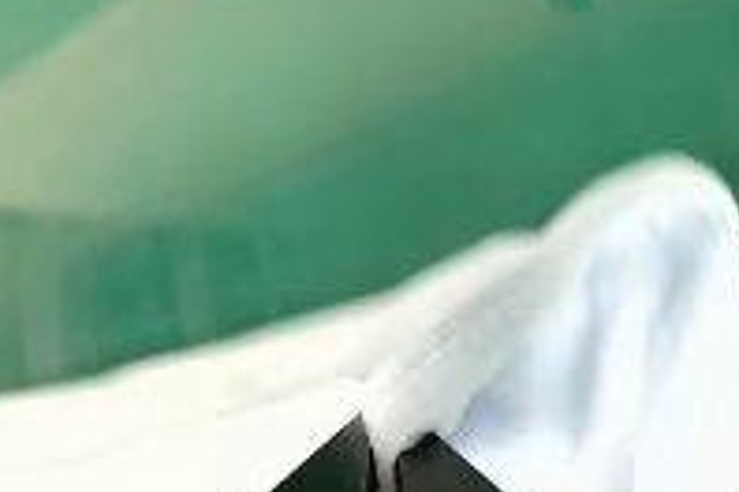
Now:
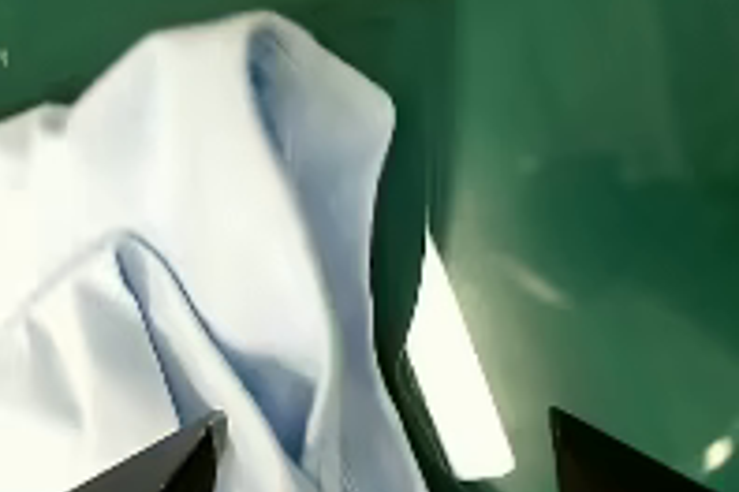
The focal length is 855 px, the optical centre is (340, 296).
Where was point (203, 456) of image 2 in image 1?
on the gripper
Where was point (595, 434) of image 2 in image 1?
on the gripper
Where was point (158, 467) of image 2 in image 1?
on the gripper
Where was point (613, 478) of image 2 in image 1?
on the gripper
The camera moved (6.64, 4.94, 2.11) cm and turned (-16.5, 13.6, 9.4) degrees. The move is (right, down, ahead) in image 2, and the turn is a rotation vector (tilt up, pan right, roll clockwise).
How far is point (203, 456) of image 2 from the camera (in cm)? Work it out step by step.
In image 1: it moves with the camera, so can't triangulate
Depth by eye ≈ 15.2 cm
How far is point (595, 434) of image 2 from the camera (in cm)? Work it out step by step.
In image 1: it moves with the camera, so can't triangulate
Depth by eye ≈ 14.9 cm
